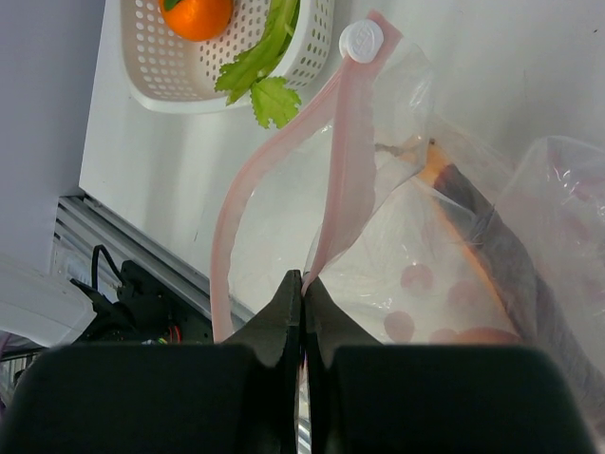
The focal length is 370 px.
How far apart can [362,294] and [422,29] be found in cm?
24.8

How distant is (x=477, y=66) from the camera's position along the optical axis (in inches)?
11.80

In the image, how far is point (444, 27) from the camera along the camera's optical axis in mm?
310

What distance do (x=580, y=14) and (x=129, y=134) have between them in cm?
52.7

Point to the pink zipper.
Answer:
(346, 160)

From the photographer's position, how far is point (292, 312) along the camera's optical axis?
0.330 ft

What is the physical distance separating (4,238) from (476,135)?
716 millimetres

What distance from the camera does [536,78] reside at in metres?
0.28

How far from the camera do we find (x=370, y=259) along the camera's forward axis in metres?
0.36

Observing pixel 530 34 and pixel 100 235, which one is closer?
pixel 530 34

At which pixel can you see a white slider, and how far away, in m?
[361, 39], 0.147 m

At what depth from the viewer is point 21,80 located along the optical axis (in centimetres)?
53.7

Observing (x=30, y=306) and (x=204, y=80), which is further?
(x=204, y=80)

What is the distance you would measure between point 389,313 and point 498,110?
0.20 metres

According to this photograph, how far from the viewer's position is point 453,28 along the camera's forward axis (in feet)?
1.00

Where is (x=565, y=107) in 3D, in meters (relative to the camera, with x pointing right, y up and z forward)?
(0.195, 0.089, 0.271)

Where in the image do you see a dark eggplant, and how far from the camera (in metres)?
[493, 246], 0.302 metres

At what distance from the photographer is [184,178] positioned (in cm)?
48.8

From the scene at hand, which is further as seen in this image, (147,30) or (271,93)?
(147,30)

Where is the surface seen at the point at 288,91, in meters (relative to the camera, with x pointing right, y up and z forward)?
(-0.011, 0.107, 0.296)
